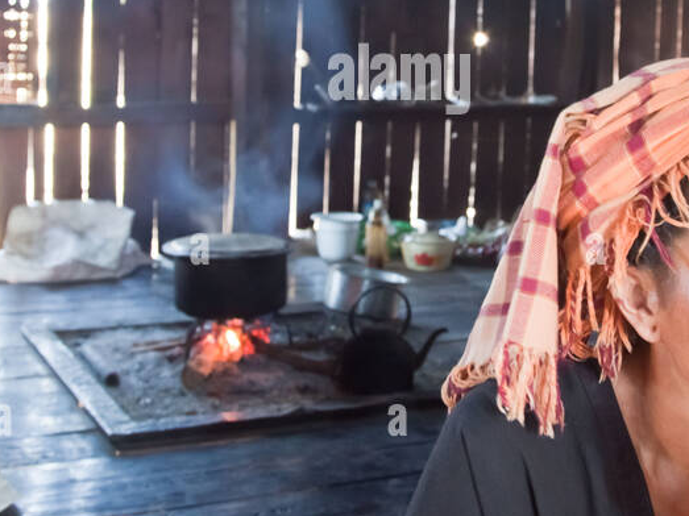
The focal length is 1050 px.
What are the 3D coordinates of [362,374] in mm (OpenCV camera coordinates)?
(95, 557, 5222)

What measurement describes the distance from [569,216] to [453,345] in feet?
14.6

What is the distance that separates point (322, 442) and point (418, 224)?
4468 mm

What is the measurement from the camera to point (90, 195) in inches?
336

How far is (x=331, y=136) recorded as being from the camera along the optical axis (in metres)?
9.28

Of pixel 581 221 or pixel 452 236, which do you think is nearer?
pixel 581 221

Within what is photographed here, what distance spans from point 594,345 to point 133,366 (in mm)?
3959

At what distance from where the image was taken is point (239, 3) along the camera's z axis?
340 inches

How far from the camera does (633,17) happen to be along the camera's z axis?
9232 mm

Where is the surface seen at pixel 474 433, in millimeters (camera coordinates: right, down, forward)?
(219, 289, 1787)

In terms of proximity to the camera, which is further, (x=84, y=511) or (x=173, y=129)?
(x=173, y=129)

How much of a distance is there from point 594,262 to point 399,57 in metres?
7.84

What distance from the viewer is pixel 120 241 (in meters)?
7.99

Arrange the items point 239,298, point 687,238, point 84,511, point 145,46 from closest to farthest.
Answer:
1. point 687,238
2. point 84,511
3. point 239,298
4. point 145,46

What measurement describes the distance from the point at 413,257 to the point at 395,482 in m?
4.15

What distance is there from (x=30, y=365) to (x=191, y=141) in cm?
341

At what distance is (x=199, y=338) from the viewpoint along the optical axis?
5.78 m

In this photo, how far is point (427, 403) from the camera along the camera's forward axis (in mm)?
5241

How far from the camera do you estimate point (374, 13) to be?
365 inches

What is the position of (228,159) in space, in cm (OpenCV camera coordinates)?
(-97, -84, 892)

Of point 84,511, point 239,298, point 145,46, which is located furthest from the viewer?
point 145,46

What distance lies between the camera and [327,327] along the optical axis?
254 inches

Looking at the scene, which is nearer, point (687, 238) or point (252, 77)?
point (687, 238)
